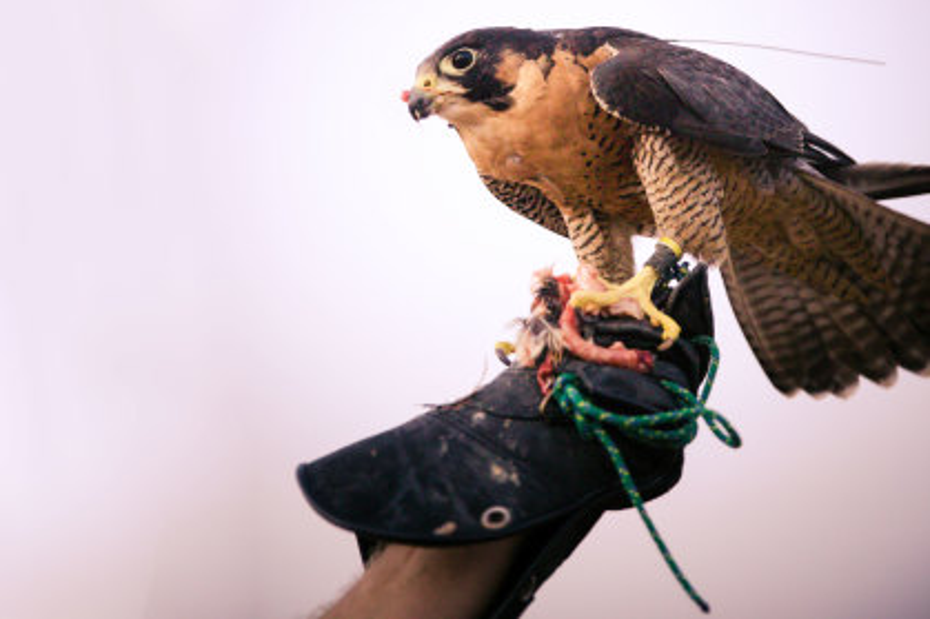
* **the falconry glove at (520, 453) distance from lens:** 36.0 cm
